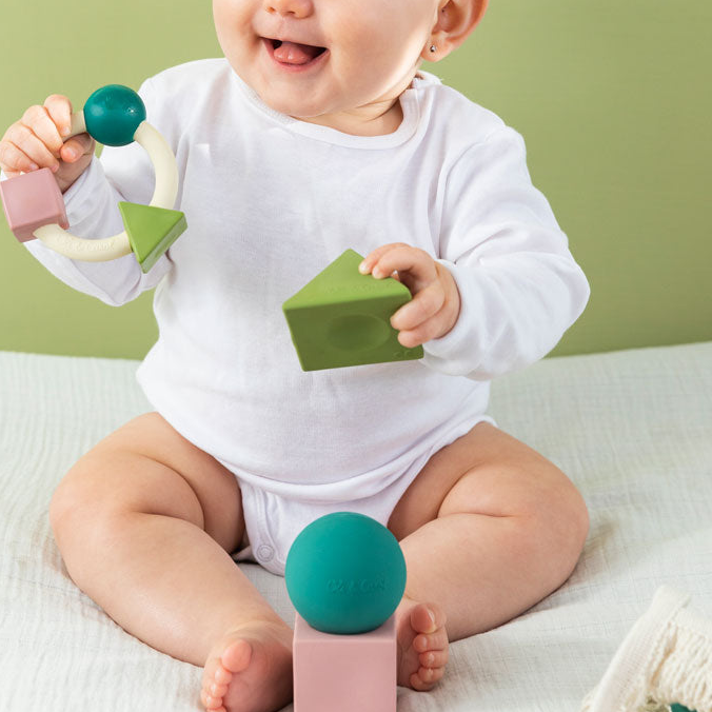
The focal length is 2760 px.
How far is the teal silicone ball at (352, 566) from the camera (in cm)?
117.7
